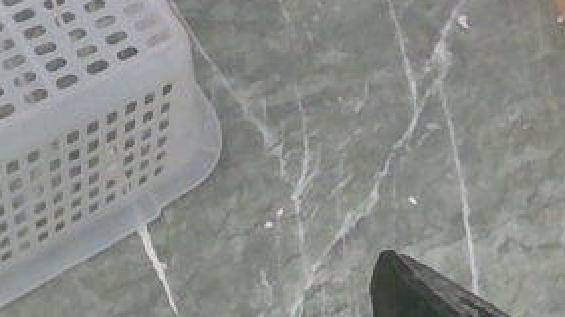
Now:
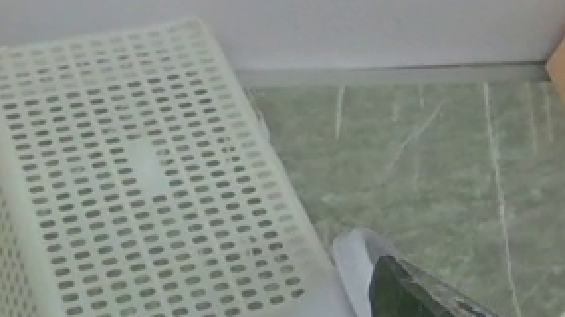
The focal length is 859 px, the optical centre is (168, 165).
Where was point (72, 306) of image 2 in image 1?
out of view
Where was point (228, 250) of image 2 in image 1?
[17, 6]
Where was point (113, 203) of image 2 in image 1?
out of view
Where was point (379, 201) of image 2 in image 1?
out of view
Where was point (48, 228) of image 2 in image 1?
out of view
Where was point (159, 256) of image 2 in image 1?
out of view
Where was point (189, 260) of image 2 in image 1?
out of view
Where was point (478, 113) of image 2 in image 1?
out of view
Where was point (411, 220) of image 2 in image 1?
out of view
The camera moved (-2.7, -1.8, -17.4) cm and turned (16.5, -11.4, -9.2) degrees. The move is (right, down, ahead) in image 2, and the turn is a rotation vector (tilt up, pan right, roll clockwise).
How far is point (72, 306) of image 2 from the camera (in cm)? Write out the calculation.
Match in image 1: out of view, so can't triangulate
Estimated depth ≈ 53.5 cm
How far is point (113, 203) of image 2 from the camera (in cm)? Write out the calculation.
Match in image 1: out of view, so can't triangulate
Estimated depth ≈ 58.6 cm
